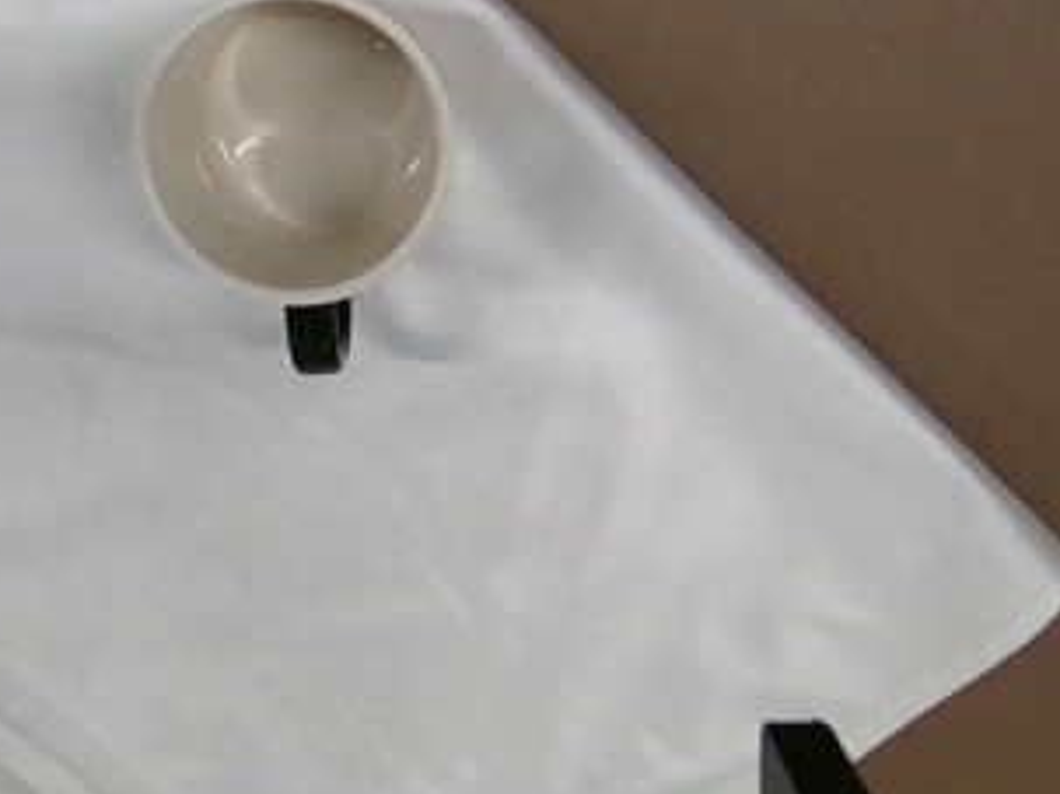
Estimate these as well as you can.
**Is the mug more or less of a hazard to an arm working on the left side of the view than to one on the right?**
more

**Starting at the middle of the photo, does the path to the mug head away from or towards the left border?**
towards

